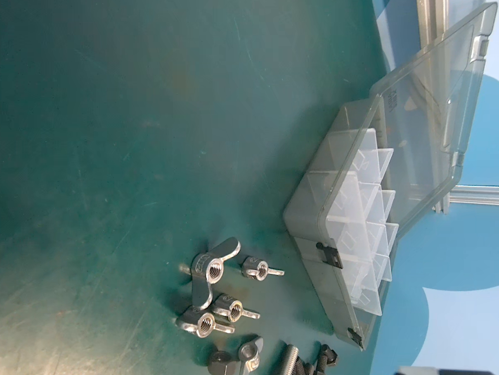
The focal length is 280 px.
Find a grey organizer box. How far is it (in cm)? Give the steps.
Location: (405, 104)
Opposite edges: (317, 291), (475, 9)
Size in pixels = √((475 - 317)² + (291 - 9)²) = 323 px
Actual size ≈ 39.9 cm
Depth = focal length × actual size / size in pixels = 280 × 39.9 / 323 = 34.6 cm
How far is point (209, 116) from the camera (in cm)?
19.5
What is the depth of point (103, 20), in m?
0.136
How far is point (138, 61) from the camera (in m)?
0.151
